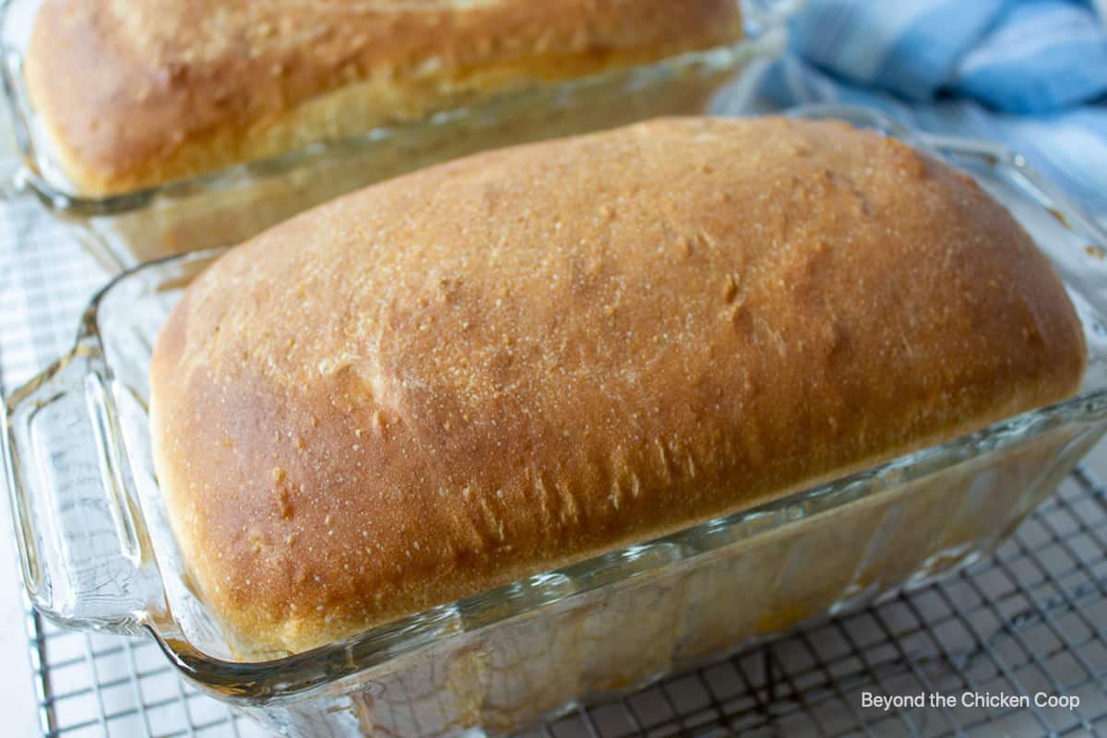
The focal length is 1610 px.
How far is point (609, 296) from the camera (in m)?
0.349
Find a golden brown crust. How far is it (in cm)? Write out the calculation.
Pixel: (577, 358)
Endpoints: (159, 464), (1035, 251)
Size in the image = √((1035 - 159)² + (464 - 251)²) = 902 px
True size ≈ 19.5 cm
Depth = focal length × true size / size in the image = 1610 × 19.5 / 902 = 34.8 cm
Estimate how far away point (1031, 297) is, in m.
0.365
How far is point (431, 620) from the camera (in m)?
0.319
